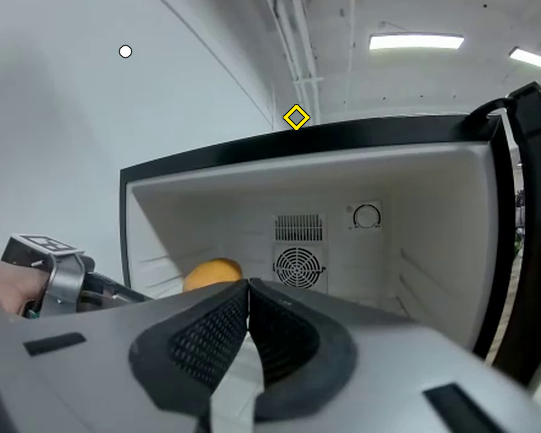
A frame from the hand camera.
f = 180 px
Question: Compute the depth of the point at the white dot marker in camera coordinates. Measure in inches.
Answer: ~13.3 inches.

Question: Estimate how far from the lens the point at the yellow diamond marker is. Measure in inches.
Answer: ~128.7 inches.

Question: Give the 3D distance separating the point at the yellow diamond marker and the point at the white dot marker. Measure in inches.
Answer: ~134.0 inches.

